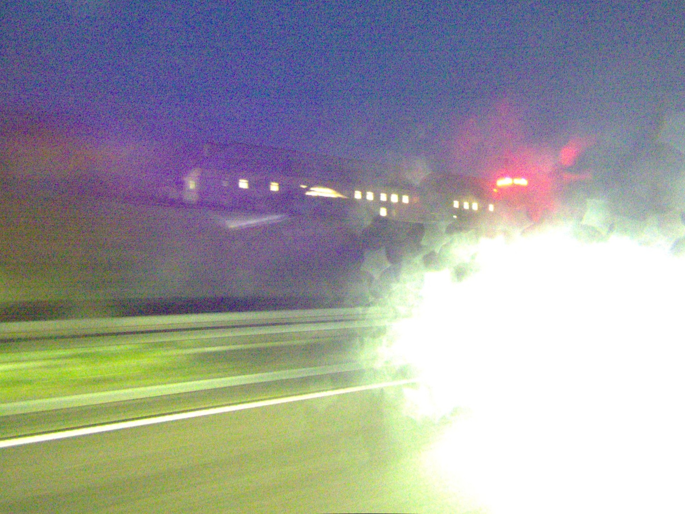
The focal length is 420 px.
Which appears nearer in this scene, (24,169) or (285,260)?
(24,169)

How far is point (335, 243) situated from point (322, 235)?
0.30 metres

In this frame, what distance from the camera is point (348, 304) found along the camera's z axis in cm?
623

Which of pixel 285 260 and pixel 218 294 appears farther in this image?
pixel 285 260

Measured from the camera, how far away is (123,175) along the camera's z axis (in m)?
5.91

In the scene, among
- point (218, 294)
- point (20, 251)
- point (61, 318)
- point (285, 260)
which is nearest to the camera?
point (61, 318)

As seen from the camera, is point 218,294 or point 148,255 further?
point 218,294

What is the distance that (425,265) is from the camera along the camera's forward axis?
8.24 meters

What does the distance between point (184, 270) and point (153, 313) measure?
2.28ft

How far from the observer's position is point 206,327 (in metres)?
5.38

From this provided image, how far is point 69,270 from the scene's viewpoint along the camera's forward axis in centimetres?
564

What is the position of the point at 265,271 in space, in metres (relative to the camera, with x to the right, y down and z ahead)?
(-1.20, 0.22, 6.76)

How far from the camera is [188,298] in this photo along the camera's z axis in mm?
6292

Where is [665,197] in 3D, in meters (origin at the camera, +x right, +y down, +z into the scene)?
(9.71, -1.71, 12.07)

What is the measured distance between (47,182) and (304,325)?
3738mm

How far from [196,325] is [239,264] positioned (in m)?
1.42

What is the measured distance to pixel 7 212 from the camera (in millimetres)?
5344

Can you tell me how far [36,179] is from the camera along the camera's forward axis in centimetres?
563

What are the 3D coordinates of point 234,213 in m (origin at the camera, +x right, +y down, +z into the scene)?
(-1.62, -0.64, 6.53)

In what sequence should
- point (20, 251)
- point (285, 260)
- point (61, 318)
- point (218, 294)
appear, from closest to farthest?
point (61, 318) → point (20, 251) → point (218, 294) → point (285, 260)

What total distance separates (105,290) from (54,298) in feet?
1.80

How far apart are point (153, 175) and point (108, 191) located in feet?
1.96

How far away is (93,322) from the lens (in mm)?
4817
